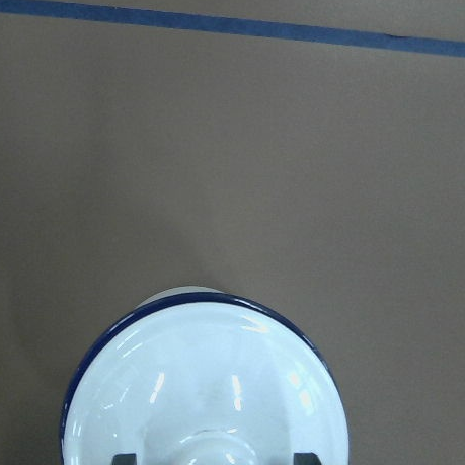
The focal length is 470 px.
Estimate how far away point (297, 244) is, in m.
0.286
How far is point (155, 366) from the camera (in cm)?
16.8
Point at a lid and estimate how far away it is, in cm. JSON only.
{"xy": [207, 384], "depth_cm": 16.7}
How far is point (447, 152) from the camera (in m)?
0.292
